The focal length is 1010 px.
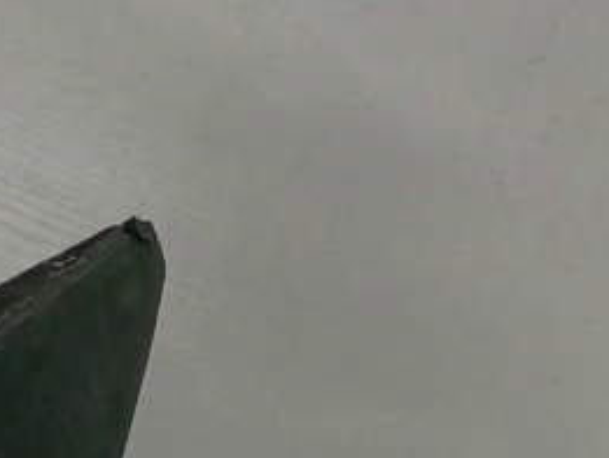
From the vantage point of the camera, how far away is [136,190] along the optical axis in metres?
0.32

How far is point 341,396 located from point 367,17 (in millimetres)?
129

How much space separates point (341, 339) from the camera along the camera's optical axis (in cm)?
33.0

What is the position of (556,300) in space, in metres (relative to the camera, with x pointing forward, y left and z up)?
(0.359, -0.091, -0.026)

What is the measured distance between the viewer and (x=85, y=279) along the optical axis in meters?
0.13

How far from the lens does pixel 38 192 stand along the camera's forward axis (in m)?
0.30

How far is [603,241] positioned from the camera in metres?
0.37

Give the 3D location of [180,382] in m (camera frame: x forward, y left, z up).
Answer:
(0.311, 0.035, -0.045)

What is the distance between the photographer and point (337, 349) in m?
0.33

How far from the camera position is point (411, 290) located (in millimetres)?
341

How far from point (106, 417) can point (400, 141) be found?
0.734 ft

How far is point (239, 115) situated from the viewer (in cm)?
32.9

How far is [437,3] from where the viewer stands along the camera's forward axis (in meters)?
0.36

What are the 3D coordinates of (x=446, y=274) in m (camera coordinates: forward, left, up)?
(0.346, -0.050, -0.015)

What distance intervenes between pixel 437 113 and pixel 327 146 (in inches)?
1.74

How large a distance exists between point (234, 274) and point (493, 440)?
4.12 inches

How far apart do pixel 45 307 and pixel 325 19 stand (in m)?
0.24

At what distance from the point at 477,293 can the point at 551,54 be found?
9.8 centimetres
